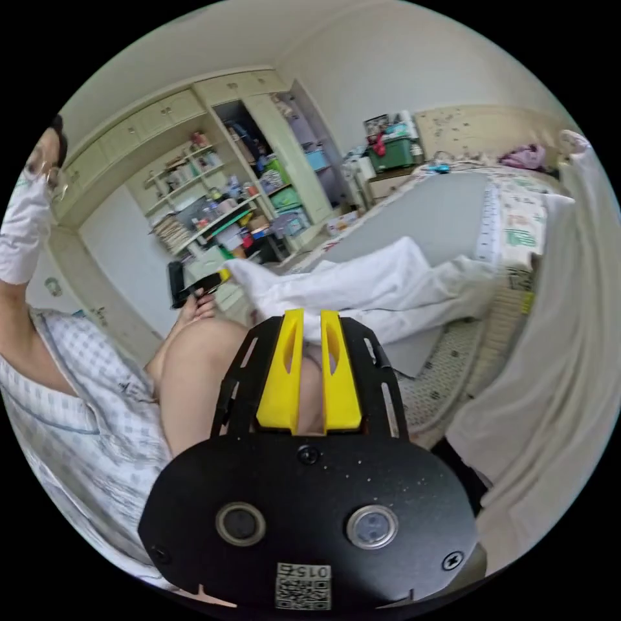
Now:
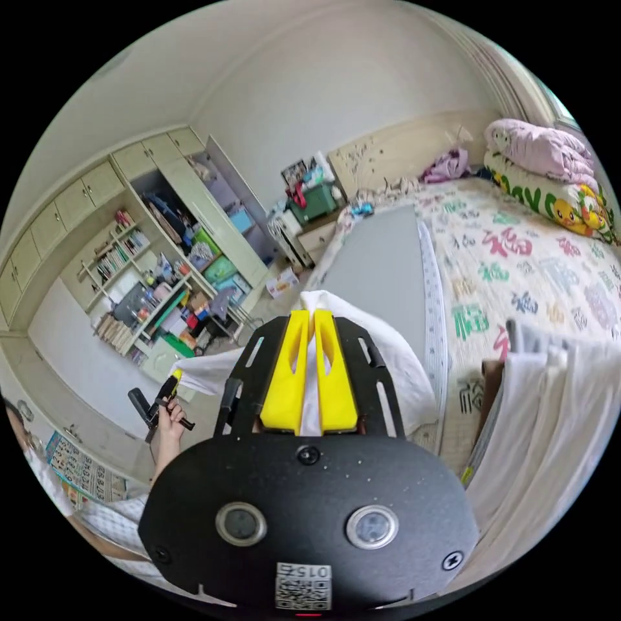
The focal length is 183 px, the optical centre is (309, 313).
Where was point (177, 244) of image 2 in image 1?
[251, 166]
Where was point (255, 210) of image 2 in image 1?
[332, 153]
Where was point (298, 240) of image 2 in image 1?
[369, 185]
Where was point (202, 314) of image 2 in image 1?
[259, 234]
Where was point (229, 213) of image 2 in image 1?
[305, 151]
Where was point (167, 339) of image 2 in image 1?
[220, 251]
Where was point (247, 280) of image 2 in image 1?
[309, 215]
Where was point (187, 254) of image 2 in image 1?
[258, 177]
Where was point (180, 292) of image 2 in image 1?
[243, 209]
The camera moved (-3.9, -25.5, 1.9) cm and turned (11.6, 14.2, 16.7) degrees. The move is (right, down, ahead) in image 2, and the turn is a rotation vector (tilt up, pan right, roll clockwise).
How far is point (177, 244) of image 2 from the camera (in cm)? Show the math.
In image 1: (251, 166)
Lens distortion: too large to triangulate
Depth ~ 161.0 cm
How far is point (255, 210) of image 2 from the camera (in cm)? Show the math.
In image 1: (332, 153)
Lens distortion: too large to triangulate
Depth ~ 224.4 cm
